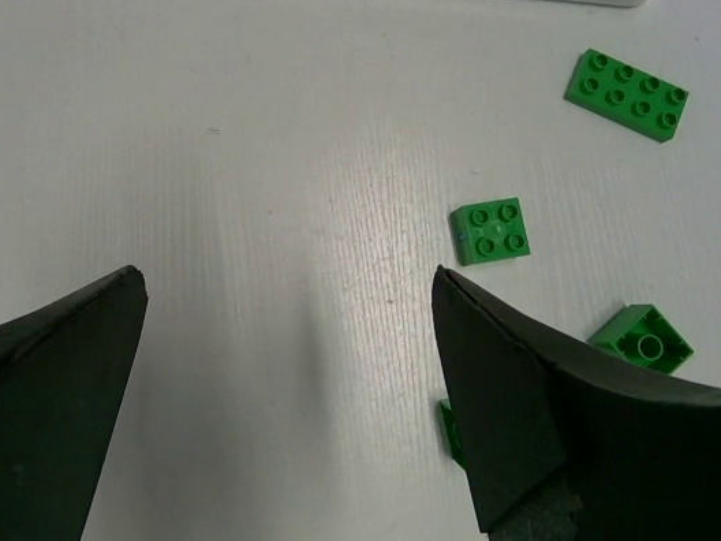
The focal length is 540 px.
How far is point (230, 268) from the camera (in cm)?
29.5
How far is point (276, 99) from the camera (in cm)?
31.1
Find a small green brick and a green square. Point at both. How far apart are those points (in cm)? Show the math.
Small green brick: pixel (632, 97), depth ≈ 30.7 cm
Green square: pixel (639, 335), depth ≈ 27.7 cm
Gap in the image plane ≈ 13.2 cm
Depth gap = 30.7 - 27.7 = 3.0 cm
Total distance = √(gap in the image plane² + depth gap²) = √(13.2² + 3.0²) = 13.5 cm
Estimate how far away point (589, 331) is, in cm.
29.4
